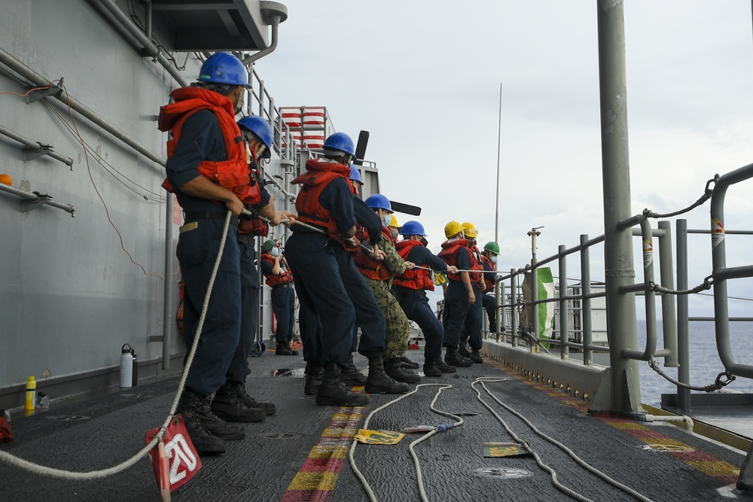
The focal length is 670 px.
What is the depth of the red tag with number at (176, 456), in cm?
260.0
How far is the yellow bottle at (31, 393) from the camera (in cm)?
483.2
